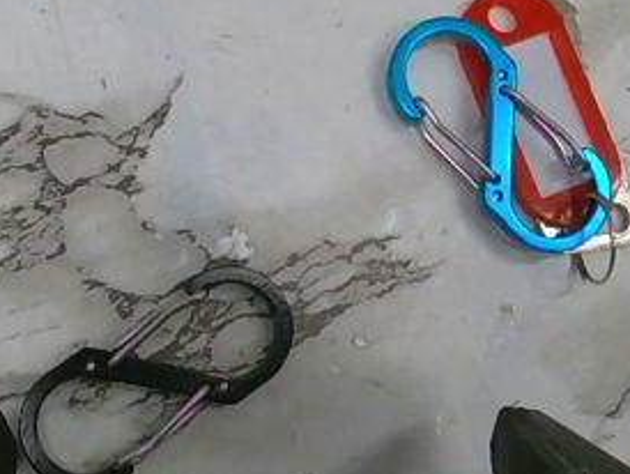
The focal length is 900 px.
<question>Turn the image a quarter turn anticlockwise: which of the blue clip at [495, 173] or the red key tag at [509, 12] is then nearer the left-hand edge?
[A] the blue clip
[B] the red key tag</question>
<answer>[B]</answer>
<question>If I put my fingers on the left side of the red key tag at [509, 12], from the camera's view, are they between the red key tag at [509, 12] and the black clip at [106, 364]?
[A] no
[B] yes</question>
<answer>[B]</answer>
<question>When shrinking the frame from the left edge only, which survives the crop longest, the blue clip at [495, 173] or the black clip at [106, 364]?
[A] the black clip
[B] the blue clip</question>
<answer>[B]</answer>
